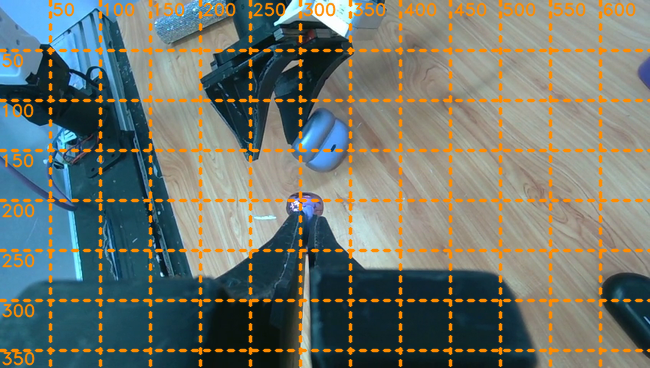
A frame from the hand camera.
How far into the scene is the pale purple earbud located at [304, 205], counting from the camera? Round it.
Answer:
about 15cm
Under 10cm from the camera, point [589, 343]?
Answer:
nope
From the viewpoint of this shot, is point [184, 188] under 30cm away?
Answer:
nope
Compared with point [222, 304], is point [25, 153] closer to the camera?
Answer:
nope
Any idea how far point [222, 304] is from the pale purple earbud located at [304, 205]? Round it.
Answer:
about 11cm
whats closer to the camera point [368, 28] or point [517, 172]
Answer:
point [368, 28]
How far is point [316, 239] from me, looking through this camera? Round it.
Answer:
about 11cm
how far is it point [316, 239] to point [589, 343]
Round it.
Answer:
about 28cm
